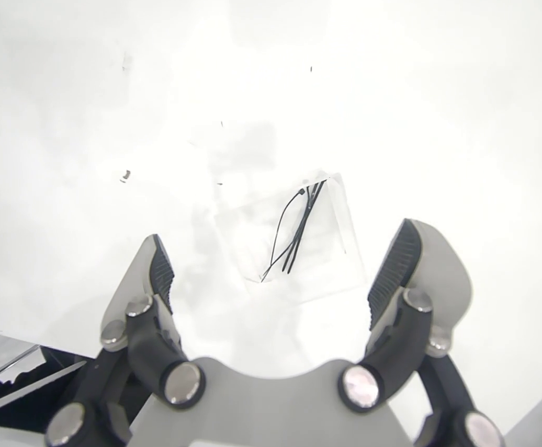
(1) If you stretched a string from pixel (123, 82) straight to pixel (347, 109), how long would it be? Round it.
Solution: 17 cm.
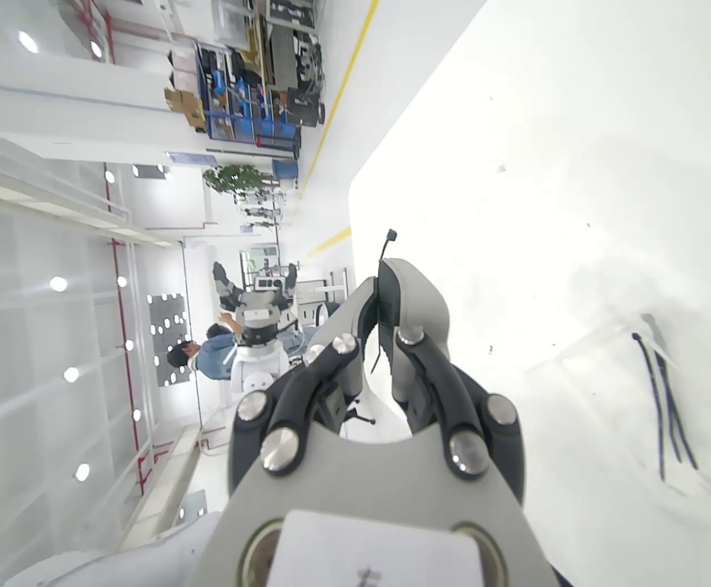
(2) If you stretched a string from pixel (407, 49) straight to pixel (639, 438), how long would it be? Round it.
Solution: 207 cm.
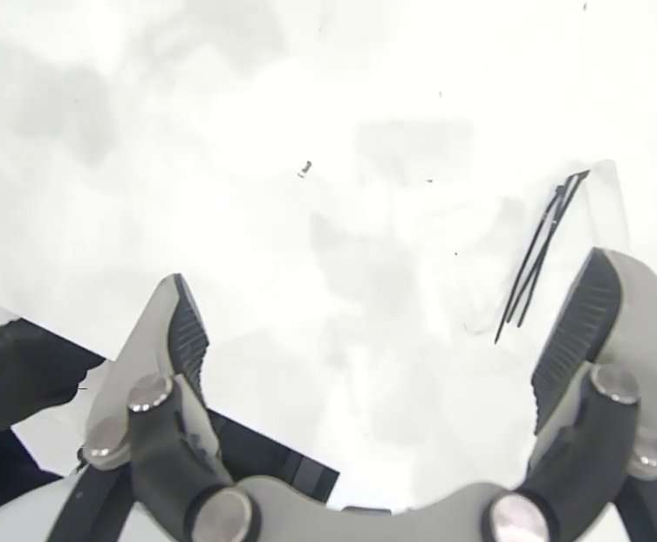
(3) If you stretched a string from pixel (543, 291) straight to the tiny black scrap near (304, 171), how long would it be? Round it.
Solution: 16 cm.
